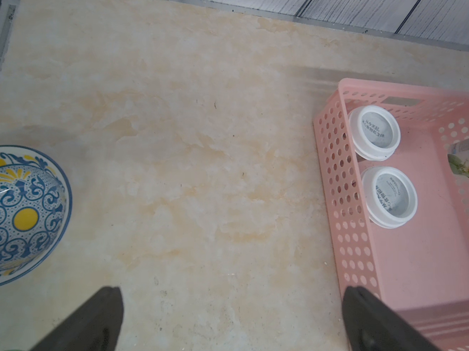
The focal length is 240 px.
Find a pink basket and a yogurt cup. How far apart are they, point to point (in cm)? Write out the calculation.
Pink basket: pixel (459, 270), depth ≈ 35.2 cm
Yogurt cup: pixel (374, 127), depth ≈ 31.7 cm
Offset in the image plane ≈ 24.5 cm
Depth offset = 35.2 - 31.7 = 3.5 cm
Straight-line distance = √(offset in the image plane² + depth offset²) = √(24.5² + 3.5²) = 24.7 cm
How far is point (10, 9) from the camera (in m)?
0.347
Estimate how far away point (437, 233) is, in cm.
36.4
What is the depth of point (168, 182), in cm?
30.7
